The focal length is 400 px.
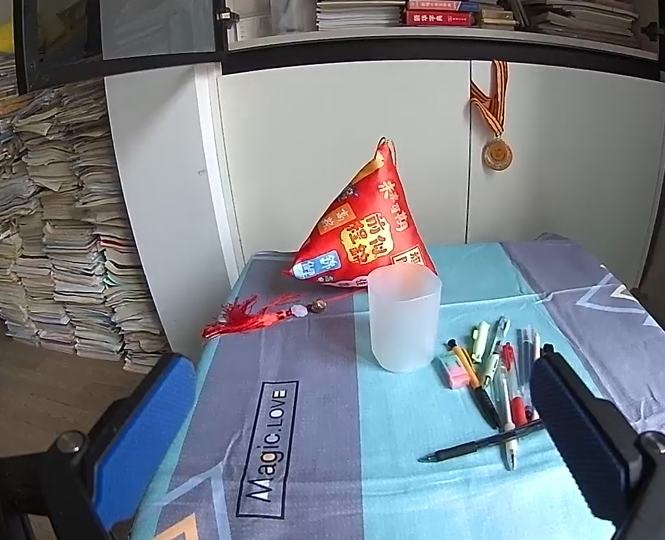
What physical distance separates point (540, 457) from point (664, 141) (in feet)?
2.89

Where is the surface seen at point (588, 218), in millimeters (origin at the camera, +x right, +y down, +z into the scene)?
(611, -116, 816)

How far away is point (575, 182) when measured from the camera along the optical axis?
0.78 metres

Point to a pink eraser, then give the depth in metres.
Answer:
[453, 372], 0.392 metres

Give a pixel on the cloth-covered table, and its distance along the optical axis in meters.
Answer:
(432, 535), 0.248 meters

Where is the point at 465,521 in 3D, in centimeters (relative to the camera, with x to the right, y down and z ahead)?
(9.6, 19.7, 25.4)

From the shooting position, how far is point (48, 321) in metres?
1.20

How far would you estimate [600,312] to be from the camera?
44.8 centimetres

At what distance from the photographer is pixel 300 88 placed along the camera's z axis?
74.5 centimetres

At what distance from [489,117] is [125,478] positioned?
81.9 centimetres

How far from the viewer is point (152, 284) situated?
941mm

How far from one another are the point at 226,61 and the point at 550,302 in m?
0.76

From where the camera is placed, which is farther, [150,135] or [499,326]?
[150,135]

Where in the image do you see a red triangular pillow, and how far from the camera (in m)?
(366, 234), 0.495 m

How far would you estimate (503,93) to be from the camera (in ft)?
2.30

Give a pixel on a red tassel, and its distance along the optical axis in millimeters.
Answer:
(262, 315), 513 millimeters

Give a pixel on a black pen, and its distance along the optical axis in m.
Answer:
(480,444), 0.309 m

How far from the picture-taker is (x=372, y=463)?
316 millimetres

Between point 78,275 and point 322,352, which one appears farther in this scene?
point 78,275

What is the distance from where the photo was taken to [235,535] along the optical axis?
0.26 metres

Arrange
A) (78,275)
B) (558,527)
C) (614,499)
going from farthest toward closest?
(78,275) → (558,527) → (614,499)

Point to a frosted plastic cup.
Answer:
(404, 320)

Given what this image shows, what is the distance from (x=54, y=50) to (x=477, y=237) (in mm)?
1117
